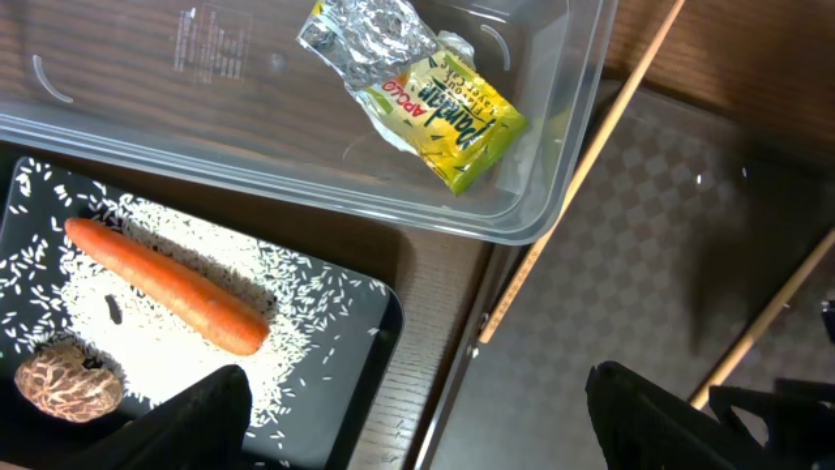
How far from the camera would you say the carrot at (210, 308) is (cm)? No need to be exact. Leave out the unit.

26

Could you work out how far sideways the hand needs to shift to line up with the carrot (cm)? No need to be exact. Leave out the unit. Positive means left.

13

